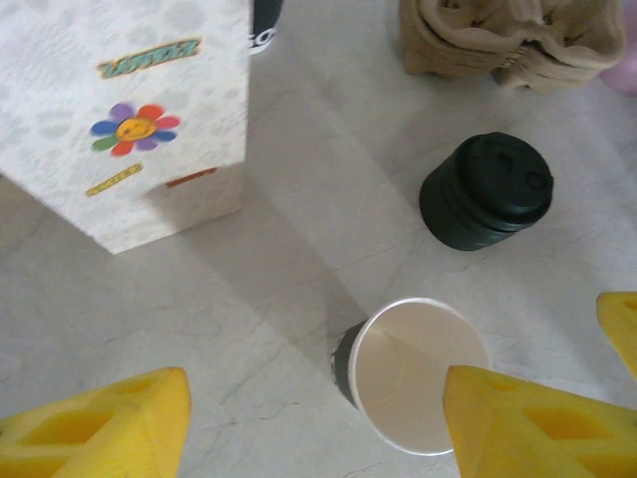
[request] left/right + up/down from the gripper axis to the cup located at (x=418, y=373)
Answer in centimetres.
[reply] You'd move 8.2 centimetres right and 15.5 centimetres down.
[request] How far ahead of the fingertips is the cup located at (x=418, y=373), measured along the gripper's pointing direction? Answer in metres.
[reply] The cup located at (x=418, y=373): 0.160 metres.
